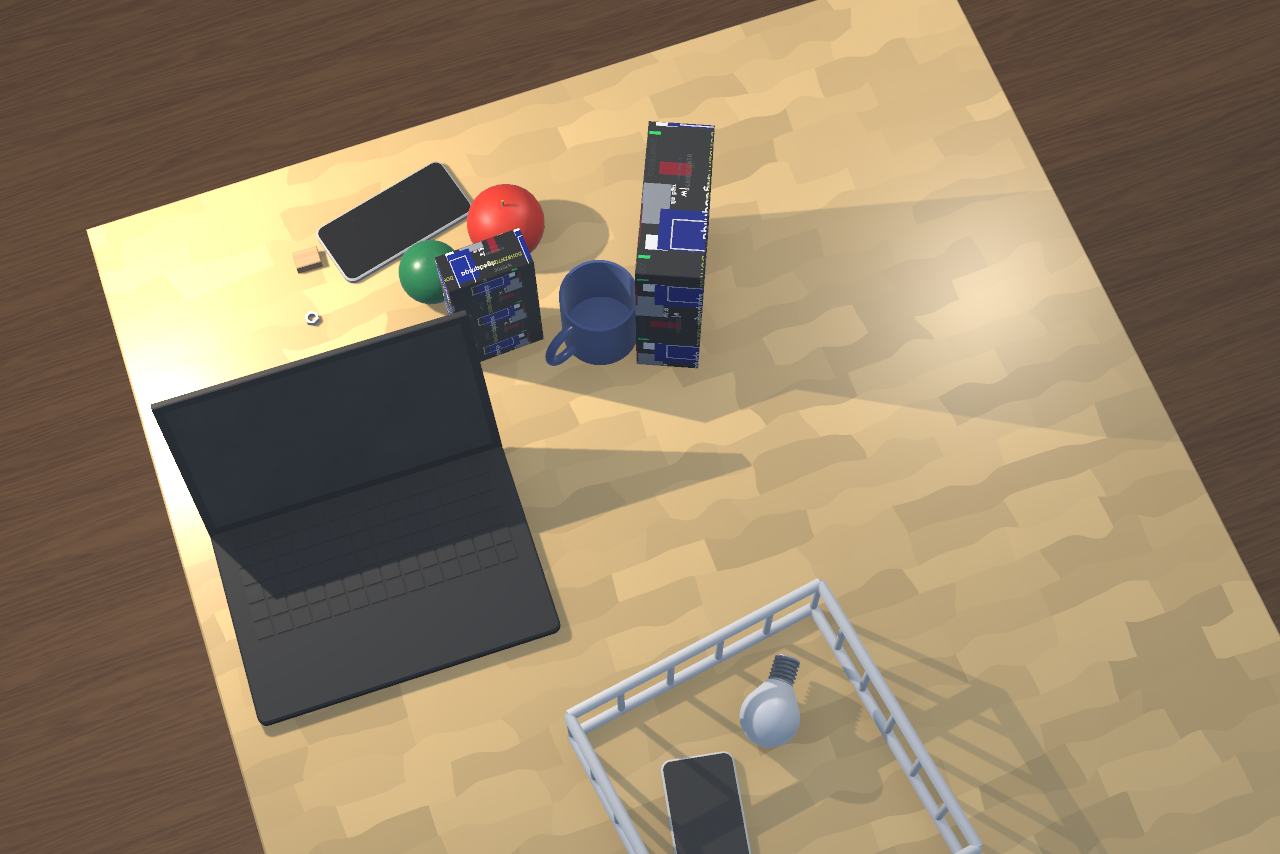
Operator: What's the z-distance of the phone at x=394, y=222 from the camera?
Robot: In this image, the depth of the phone at x=394, y=222 is roughly 6.5 feet.
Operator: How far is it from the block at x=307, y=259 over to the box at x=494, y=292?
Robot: The estimated distance from the box at x=494, y=292 to the block at x=307, y=259 is 0.9 feet.
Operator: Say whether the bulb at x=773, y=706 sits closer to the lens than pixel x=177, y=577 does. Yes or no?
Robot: yes
